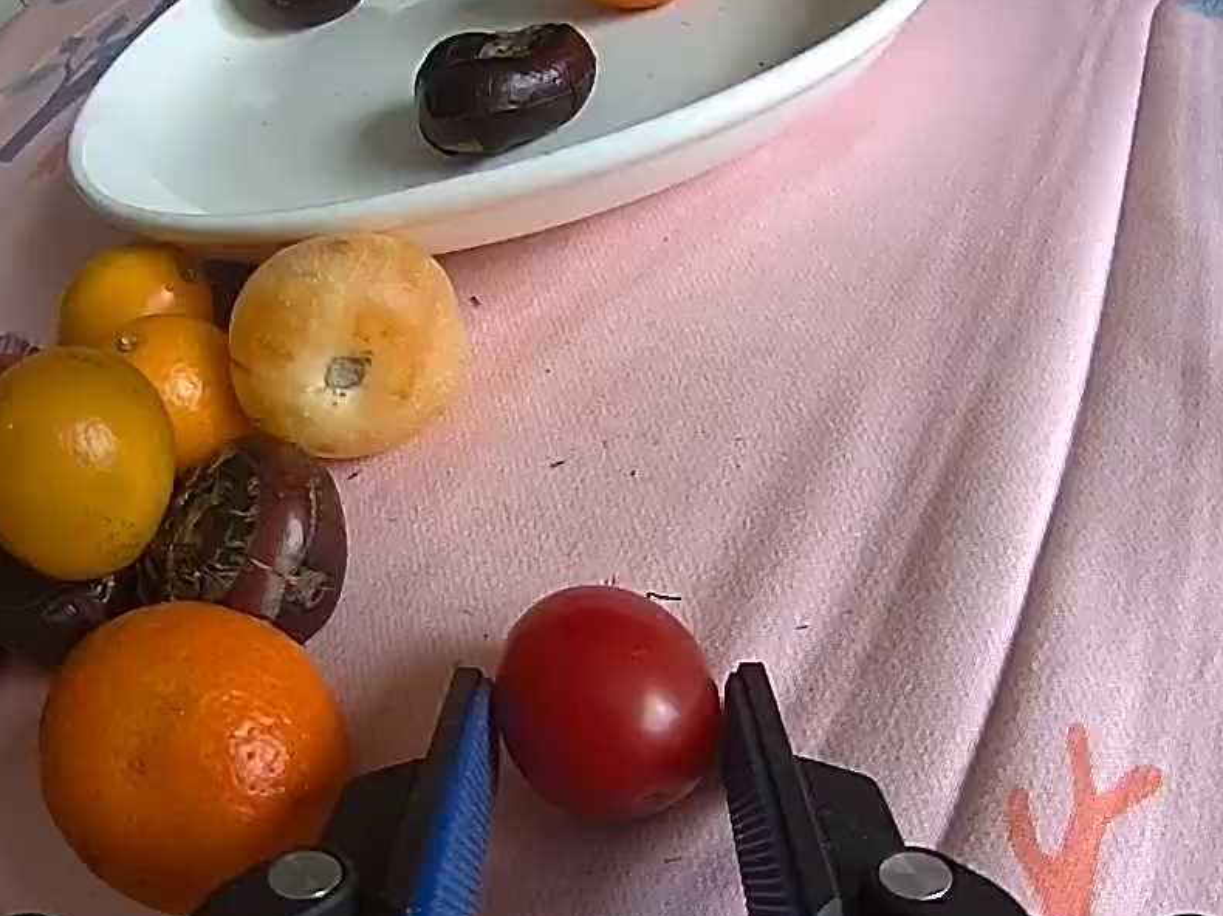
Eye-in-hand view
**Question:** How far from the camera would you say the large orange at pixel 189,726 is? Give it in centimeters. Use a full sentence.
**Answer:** In this image, the depth of the large orange at pixel 189,726 is roughly 10.6 cm.

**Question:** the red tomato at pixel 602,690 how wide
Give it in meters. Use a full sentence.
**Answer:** The real-world width of the red tomato at pixel 602,690 is close to 0.026 m.

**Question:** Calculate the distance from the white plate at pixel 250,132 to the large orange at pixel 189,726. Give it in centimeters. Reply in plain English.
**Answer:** Straight-line distance, the white plate at pixel 250,132 to the large orange at pixel 189,726: 21.4 cm.

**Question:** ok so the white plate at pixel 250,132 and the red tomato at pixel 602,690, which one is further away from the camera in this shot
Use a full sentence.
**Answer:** Comparing how far the white plate at pixel 250,132 and the red tomato at pixel 602,690 are from the camera, the farther is the white plate.

